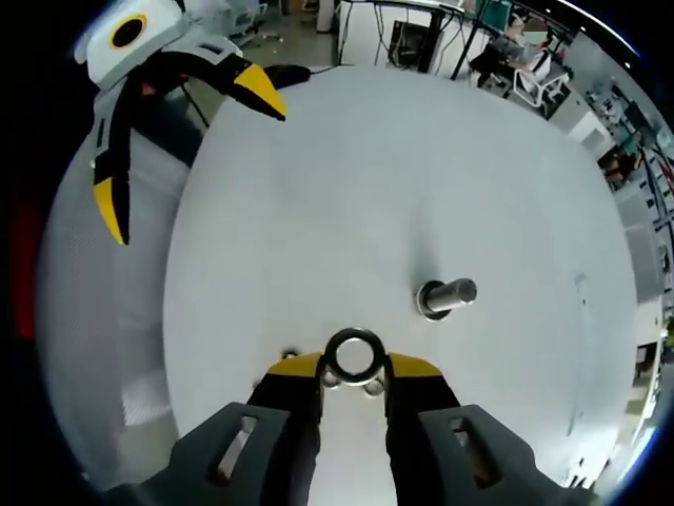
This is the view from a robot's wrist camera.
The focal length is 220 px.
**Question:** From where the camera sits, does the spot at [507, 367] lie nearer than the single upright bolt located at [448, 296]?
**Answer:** No

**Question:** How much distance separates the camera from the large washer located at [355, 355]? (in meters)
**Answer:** 0.181

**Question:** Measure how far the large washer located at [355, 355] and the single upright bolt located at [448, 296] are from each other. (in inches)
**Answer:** 3.7

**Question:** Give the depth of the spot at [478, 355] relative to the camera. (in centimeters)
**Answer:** 18.3

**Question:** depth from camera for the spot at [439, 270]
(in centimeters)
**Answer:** 20.8

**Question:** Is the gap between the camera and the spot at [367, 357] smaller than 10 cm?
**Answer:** No

